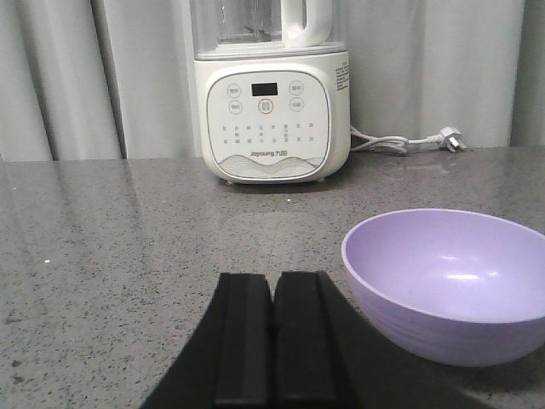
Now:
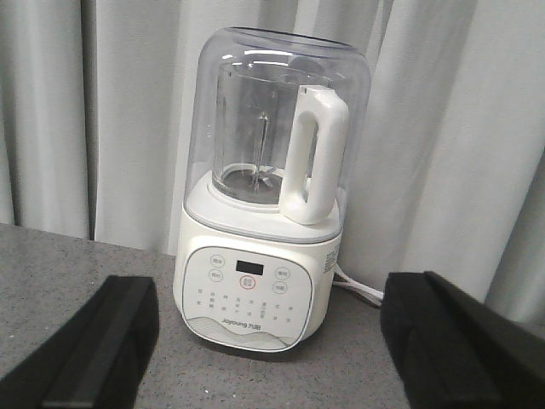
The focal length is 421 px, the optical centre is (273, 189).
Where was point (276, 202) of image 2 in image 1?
[279, 40]
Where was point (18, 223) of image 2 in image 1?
[56, 159]
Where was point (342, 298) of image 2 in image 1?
[367, 156]
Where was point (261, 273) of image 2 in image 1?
[275, 92]
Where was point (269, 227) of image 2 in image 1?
[276, 51]
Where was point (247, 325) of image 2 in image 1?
[274, 153]
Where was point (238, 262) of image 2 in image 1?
[253, 85]
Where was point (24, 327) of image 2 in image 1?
[73, 204]
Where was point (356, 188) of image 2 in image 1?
[359, 42]
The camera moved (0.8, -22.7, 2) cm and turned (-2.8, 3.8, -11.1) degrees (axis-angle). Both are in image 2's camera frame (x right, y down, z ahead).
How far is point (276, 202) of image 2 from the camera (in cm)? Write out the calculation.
Same point in image 1: (279, 40)
Lens distortion: small
With the camera's turn undone = (279, 40) rotated by (2.8, -3.8, 11.1) degrees = (282, 18)
Disparity in y = 18 - 202 = -184 px
Pixels from centre = 18 - 189 = -171 px
Depth = (focal length * move down - pixels from centre * move ahead) / disparity = (421 * (-22.7) - (-171) * 2) / (-184) = (-9556.7 - (-342)) / (-184) = -9214.7 / (-184) = 50.1 cm
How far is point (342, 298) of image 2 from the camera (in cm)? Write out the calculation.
Same point in image 1: (367, 156)
Lens distortion: small
With the camera's turn undone = (367, 156) rotated by (2.8, -3.8, 11.1) degrees = (345, 152)
Disparity in y = 152 - 298 = -146 px
Pixels from centre = 152 - 189 = -37 px
Depth = (focal length * move down - pixels from centre * move ahead) / disparity = (421 * (-22.7) - (-37) * 2) / (-146) = (-9556.7 - (-74)) / (-146) = -9482.7 / (-146) = 65.0 cm
